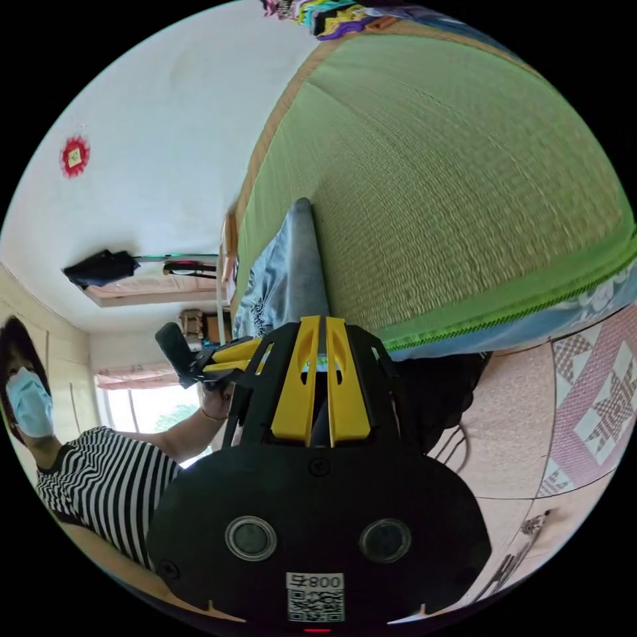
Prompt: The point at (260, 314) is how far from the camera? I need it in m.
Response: The depth is 0.610 metres.

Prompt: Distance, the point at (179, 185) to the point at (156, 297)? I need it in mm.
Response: About 2454 millimetres, straight-line.

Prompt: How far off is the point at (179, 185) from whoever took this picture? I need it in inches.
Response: About 36.5 inches from the camera.

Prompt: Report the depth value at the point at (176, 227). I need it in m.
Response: 1.325 metres.

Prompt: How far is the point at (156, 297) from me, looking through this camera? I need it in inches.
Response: The point at (156, 297) sits about 97.8 inches away.

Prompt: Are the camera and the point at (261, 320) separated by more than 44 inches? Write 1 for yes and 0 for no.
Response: 0

